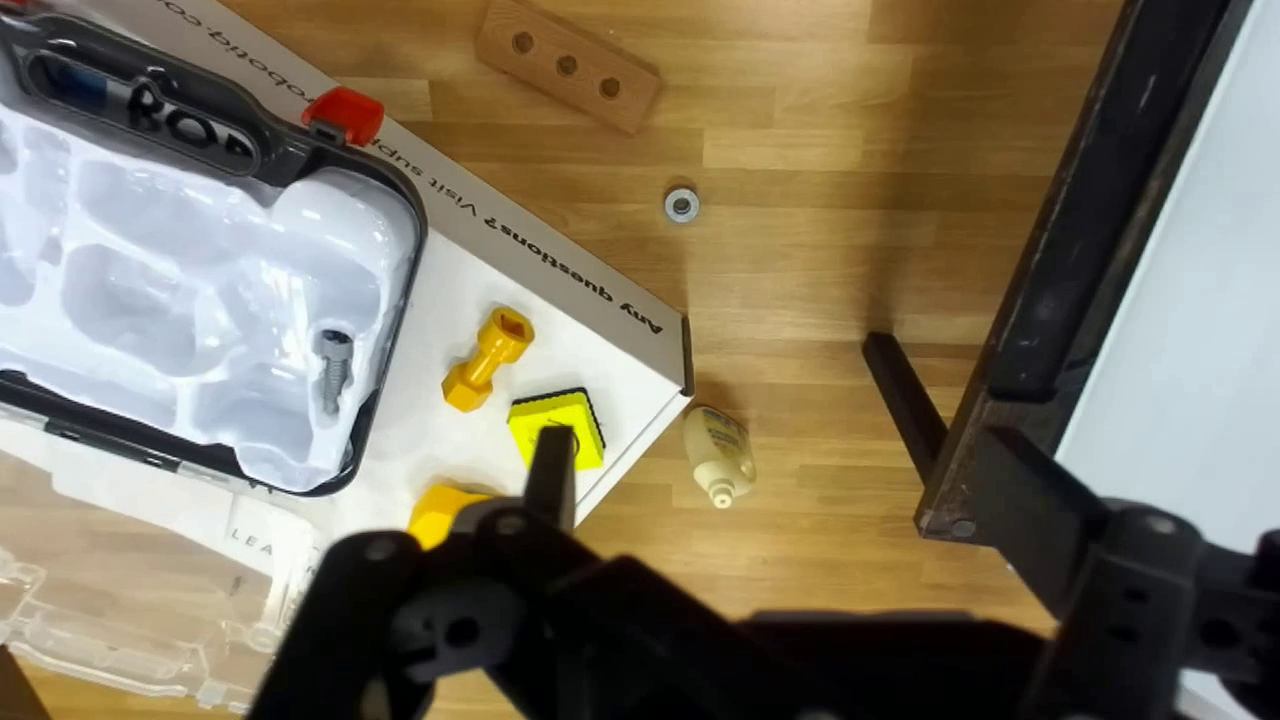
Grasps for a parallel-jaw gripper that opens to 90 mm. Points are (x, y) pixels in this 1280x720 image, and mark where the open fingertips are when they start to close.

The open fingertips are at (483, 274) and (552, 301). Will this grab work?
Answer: No

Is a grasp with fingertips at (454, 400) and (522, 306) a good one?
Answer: Yes

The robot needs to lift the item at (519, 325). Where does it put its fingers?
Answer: [[460, 339], [515, 372]]

